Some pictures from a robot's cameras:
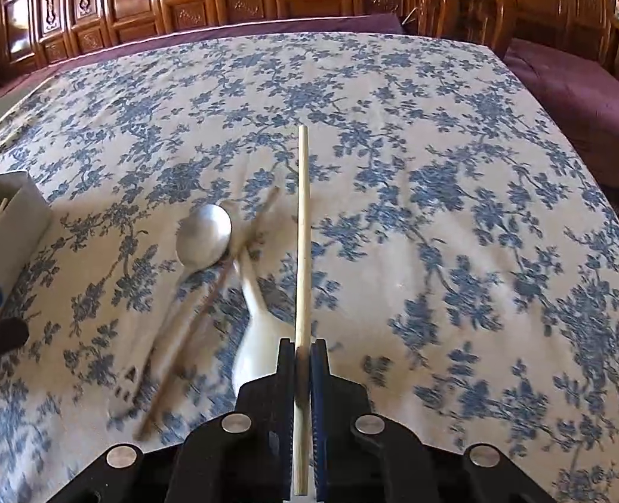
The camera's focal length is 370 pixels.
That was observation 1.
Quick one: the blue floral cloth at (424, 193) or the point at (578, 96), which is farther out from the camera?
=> The point at (578, 96) is further.
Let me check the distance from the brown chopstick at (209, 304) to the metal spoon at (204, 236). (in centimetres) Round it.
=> It comes to 6 centimeters.
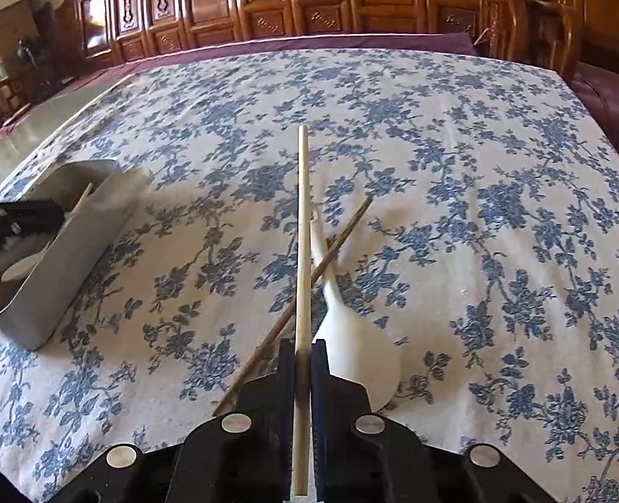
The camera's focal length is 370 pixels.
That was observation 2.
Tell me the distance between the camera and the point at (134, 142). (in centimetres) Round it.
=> Roughly 48 centimeters from the viewpoint.
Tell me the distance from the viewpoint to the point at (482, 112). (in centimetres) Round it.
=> About 42 centimeters from the camera.
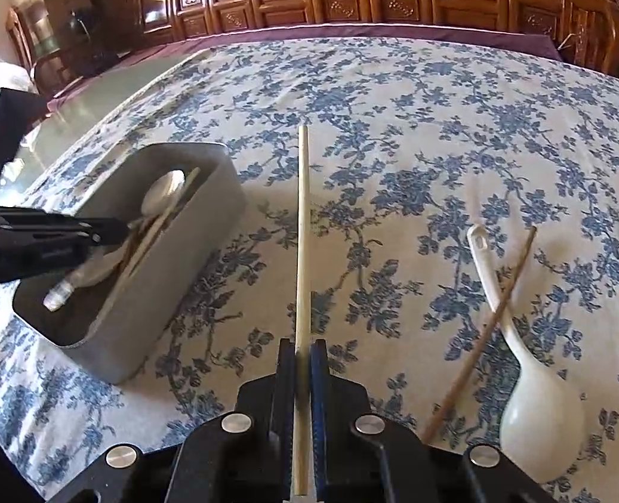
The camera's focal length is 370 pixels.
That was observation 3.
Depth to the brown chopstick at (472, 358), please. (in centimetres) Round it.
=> It's about 19 centimeters away.
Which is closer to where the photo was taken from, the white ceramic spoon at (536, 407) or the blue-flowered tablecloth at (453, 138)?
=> The white ceramic spoon is the nearer one.
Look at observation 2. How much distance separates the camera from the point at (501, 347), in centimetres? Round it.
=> Approximately 21 centimeters.
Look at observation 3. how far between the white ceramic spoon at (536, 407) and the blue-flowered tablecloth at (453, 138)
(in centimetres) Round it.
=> Roughly 28 centimeters in a straight line.
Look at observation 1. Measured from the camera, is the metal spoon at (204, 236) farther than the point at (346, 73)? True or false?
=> False.
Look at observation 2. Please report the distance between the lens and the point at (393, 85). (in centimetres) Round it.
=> The camera is 50 centimeters from the point at (393, 85).
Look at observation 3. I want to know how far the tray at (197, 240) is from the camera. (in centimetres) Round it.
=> It's 26 centimeters away.
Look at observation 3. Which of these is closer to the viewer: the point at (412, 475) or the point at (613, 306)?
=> The point at (412, 475), it seems.
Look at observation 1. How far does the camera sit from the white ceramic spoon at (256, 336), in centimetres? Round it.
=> It's roughly 19 centimeters from the lens.
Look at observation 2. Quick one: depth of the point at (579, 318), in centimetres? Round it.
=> About 21 centimeters from the camera.
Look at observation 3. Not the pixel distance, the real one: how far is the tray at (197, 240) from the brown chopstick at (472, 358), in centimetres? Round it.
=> Around 20 centimeters.
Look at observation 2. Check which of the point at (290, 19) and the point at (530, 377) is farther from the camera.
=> Probably the point at (290, 19).
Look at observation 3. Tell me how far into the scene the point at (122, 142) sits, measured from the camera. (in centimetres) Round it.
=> It's 47 centimeters away.
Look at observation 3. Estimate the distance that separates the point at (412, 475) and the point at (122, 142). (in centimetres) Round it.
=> ~55 centimeters
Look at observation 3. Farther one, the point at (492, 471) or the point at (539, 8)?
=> The point at (539, 8), it's more distant.
